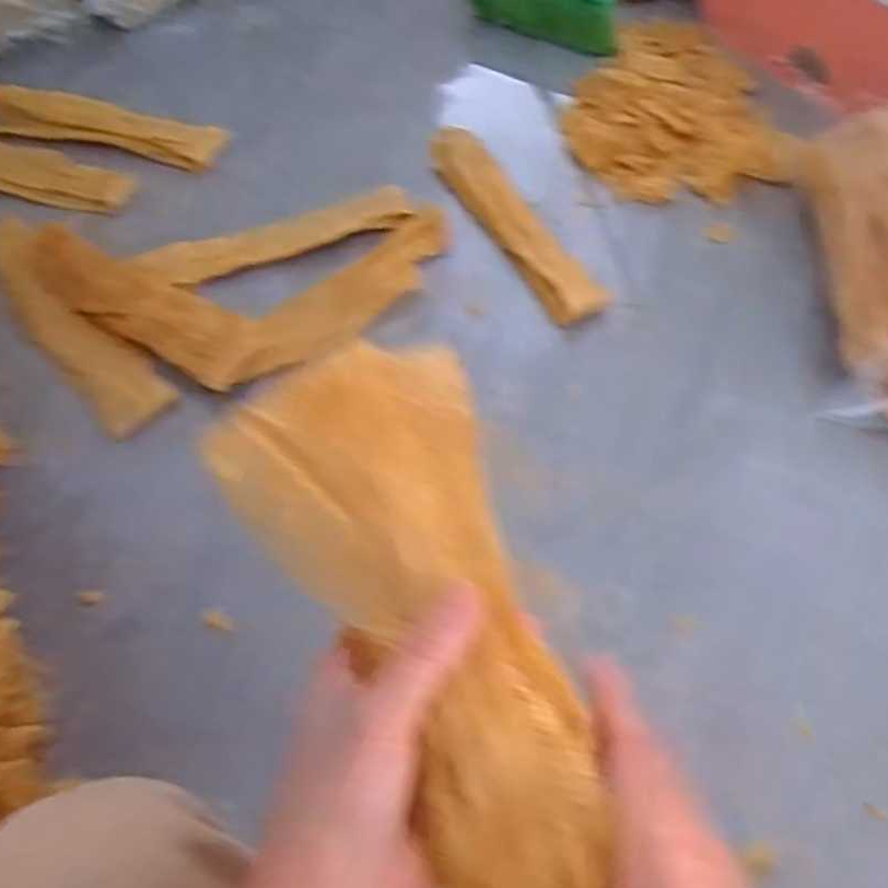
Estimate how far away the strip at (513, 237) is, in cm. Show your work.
Opposite edges: (436, 132), (590, 319)
Actual size ≈ 30.4 cm
Apparent size = √((590 − 436)² + (319 − 132)²) = 242 px
Focal length ≈ 840 px
Depth = focal length × actual size / apparent size = 840 × 30.4 / 242 = 105.5 cm
